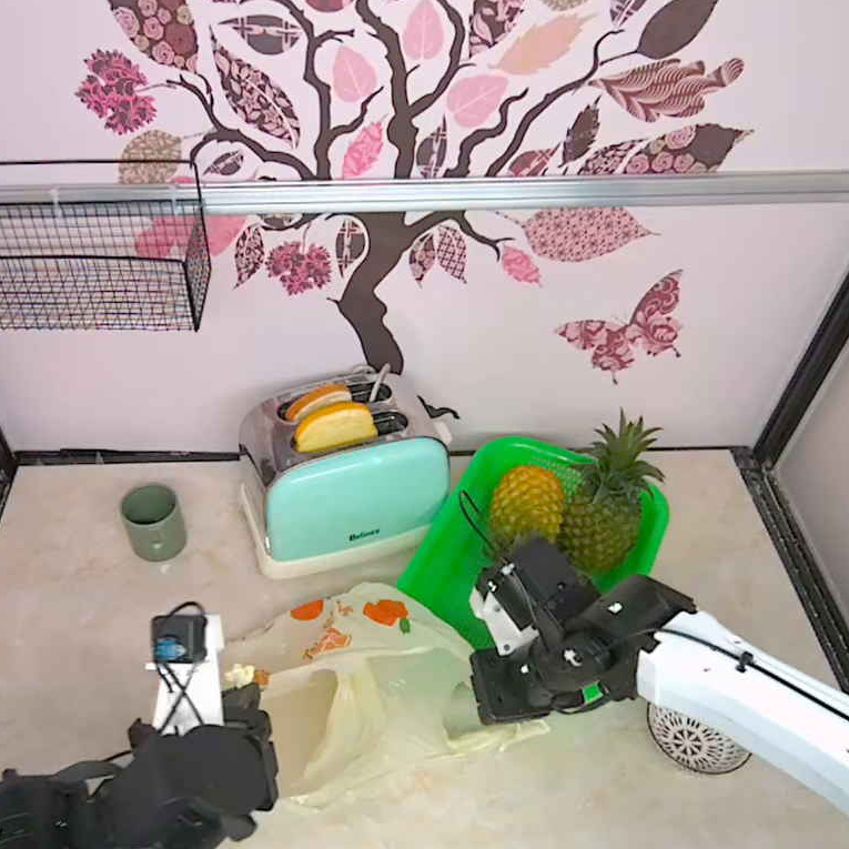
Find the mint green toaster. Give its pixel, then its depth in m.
(353, 508), 0.986 m
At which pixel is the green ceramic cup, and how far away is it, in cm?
(151, 514), 108.0 cm
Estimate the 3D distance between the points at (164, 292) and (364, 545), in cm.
41.2
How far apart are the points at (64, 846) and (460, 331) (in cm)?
87.8
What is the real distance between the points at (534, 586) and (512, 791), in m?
0.359
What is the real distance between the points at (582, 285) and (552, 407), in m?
0.210
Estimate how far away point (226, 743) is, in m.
0.460
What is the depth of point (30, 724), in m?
0.958
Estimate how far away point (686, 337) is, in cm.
112.9
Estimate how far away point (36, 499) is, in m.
1.247
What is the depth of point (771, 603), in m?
1.066
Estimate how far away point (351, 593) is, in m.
0.963
